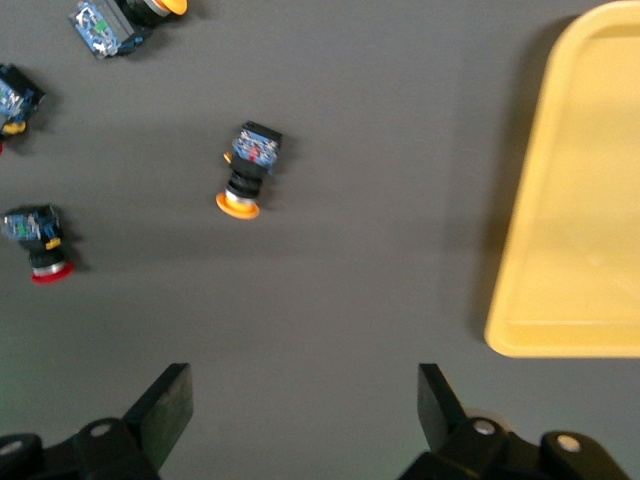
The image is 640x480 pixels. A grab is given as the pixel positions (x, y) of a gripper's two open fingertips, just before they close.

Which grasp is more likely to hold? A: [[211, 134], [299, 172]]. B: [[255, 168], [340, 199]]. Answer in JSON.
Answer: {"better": "A", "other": "finger_hits_object"}

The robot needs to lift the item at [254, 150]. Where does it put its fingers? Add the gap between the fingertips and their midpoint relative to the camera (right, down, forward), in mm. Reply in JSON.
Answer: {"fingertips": [[222, 155], [281, 179]], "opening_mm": 57, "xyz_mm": [-64, -67, 350]}

